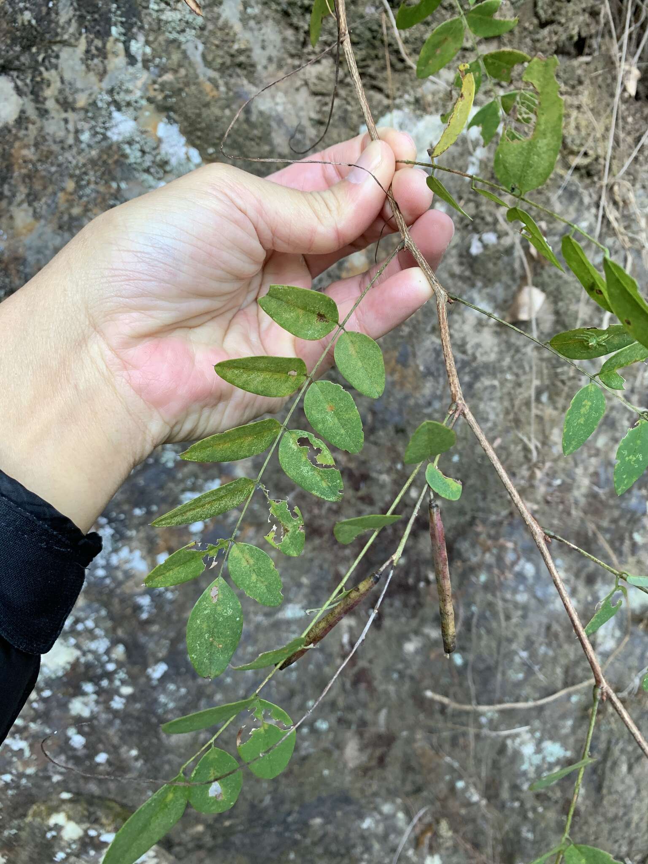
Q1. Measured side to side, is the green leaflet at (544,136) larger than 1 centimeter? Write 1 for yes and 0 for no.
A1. 1

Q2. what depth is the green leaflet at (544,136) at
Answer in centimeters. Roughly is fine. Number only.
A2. 26

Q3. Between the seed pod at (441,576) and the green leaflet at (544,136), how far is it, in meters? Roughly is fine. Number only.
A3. 0.16

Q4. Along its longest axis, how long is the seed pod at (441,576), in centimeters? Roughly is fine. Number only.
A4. 6

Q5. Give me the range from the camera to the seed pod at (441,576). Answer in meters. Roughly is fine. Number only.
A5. 0.28

